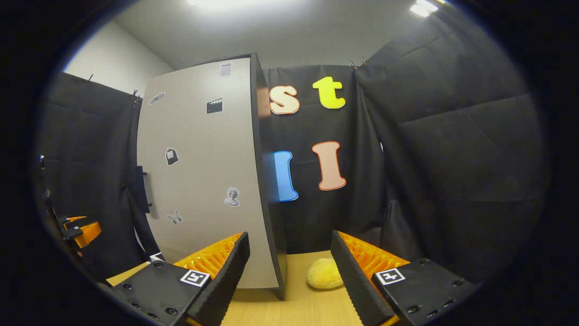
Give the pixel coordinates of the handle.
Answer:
(143, 196)

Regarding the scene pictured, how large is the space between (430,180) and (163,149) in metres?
1.00

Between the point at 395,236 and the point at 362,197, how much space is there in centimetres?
32.9

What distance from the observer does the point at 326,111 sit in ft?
3.23

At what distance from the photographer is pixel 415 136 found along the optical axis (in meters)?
0.59

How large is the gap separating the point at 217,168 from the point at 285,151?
1.851 ft

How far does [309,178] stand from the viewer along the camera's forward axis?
3.065 feet

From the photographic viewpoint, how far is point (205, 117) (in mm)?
433

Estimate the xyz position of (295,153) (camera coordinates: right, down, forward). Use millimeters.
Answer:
(32, -59, 951)

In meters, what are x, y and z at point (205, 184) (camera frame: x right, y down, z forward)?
(-0.235, 0.068, 0.426)

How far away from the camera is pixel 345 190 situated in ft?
3.06

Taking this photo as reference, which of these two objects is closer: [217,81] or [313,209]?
[217,81]

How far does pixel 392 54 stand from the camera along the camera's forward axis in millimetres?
558

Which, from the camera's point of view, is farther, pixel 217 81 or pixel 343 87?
pixel 343 87

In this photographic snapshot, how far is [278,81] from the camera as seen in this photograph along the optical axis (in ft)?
3.40

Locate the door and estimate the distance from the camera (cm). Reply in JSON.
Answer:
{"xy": [198, 180], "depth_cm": 42.8}

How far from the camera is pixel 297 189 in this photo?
92.6 cm

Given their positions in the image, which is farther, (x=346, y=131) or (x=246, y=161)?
(x=346, y=131)

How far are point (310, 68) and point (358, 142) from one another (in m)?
0.70
